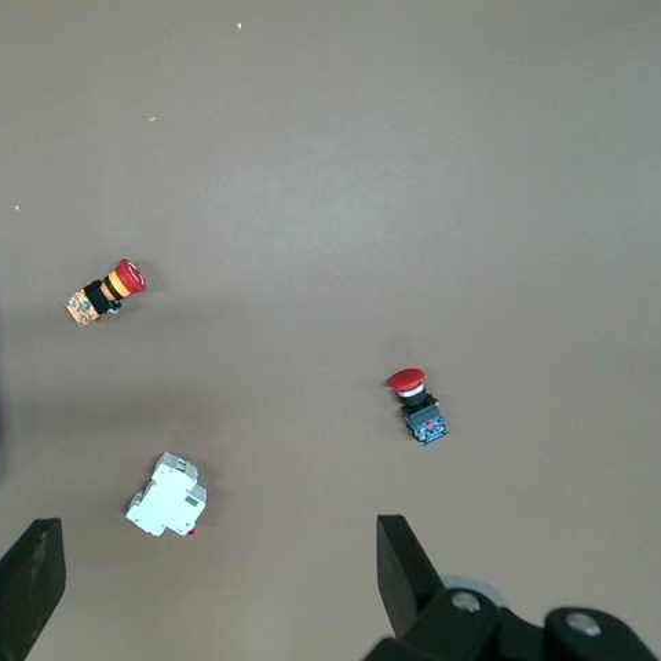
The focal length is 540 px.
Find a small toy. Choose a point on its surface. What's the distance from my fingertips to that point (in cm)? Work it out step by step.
Where the fingertips would meet: at (219, 526), depth ≈ 16.4 cm
Small toy: at (422, 413), depth ≈ 57.6 cm
Ahead = object depth - fingertip depth = 57.6 - 16.4 = 41.2 cm
Right of the fingertips ≈ 19.1 cm
Down from the fingertips ≈ 2.8 cm
Total distance = √(ahead² + right² + down²) = √(41.2² + 19.1² + 2.8²) = 45.5 cm
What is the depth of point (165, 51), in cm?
53.4
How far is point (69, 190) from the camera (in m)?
0.55
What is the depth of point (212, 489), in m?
0.61
